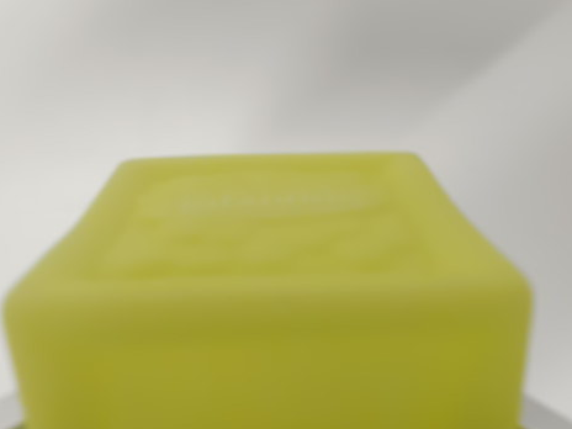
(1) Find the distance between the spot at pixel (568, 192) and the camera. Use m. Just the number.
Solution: 0.249
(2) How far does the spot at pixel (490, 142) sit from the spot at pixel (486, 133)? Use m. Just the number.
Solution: 0.004
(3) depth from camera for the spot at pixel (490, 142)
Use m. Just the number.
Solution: 0.242
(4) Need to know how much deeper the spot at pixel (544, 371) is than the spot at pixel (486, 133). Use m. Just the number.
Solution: 0.036
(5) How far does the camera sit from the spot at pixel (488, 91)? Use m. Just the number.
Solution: 0.235
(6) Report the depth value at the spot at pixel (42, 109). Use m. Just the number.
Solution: 0.238
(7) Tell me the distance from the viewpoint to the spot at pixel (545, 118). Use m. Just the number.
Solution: 0.238
